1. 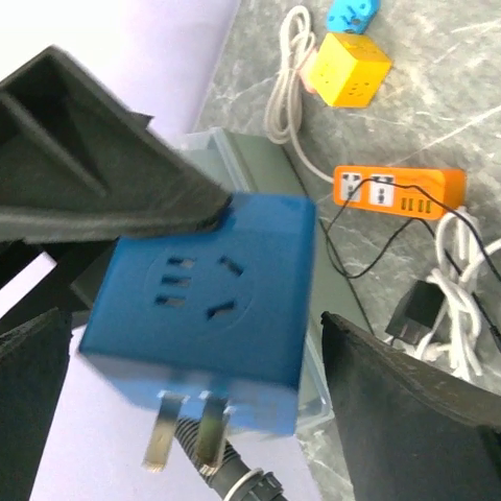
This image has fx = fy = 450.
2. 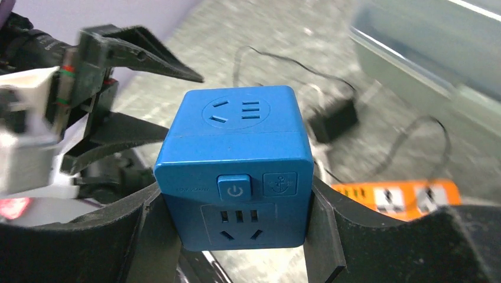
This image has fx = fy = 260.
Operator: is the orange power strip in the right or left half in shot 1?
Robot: right
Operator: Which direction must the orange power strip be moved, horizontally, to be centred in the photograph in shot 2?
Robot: left
